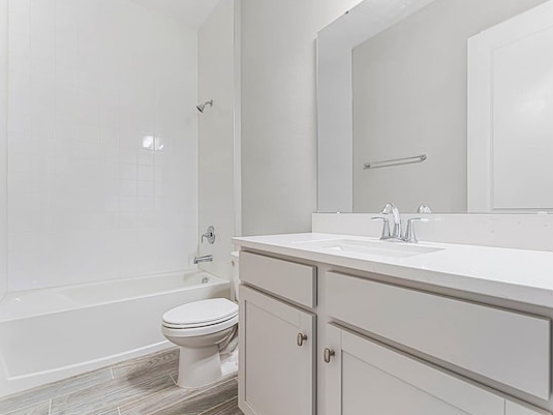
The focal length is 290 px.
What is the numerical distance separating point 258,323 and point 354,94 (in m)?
1.16

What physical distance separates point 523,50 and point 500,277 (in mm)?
823

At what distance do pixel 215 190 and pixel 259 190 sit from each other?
62 centimetres

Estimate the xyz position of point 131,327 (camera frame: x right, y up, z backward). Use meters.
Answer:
(-0.96, -0.80, -1.94)

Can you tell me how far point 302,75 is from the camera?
5.75 feet

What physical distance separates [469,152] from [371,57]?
2.19 feet

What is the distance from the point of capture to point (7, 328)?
158 cm

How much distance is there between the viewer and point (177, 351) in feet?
6.66

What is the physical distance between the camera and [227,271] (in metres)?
2.38

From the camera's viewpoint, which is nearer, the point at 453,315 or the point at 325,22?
the point at 453,315

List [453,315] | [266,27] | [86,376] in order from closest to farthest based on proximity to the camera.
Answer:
[453,315] < [86,376] < [266,27]

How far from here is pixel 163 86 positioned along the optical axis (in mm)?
2705

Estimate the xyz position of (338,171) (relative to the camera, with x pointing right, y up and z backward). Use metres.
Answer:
(0.33, 0.19, -1.56)

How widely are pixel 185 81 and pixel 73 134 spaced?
1087 millimetres

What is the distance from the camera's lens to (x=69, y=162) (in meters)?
2.28

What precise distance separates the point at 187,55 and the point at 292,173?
185cm

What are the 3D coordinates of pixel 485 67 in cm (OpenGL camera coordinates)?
(72, 48, -101)

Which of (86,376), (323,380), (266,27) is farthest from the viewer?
(266,27)

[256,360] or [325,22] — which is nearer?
[256,360]

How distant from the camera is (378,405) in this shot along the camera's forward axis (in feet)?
2.33

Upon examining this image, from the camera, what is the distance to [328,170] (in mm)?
1620

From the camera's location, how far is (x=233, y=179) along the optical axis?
2308mm
